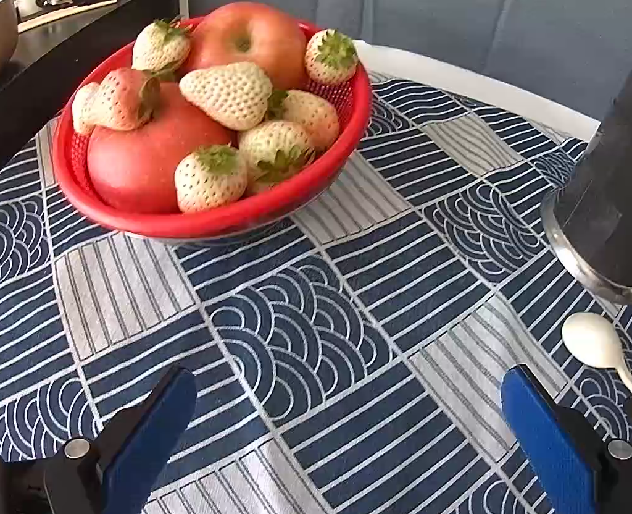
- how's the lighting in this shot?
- bright and fairly even
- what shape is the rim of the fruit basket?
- its rim is round.
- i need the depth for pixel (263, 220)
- 15.9 cm
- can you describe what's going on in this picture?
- a red basket holding apples and pale strawberries sits on a table covered with a navy and white patchwork-style cloth. a dark container with a shiny rim and a white spoon are over on the right. two blue-padded gripper fingers reach in from the bottom corners.
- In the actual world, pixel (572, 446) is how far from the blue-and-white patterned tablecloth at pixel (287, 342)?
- 13.7 cm
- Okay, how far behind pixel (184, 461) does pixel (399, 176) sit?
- 12.1 cm
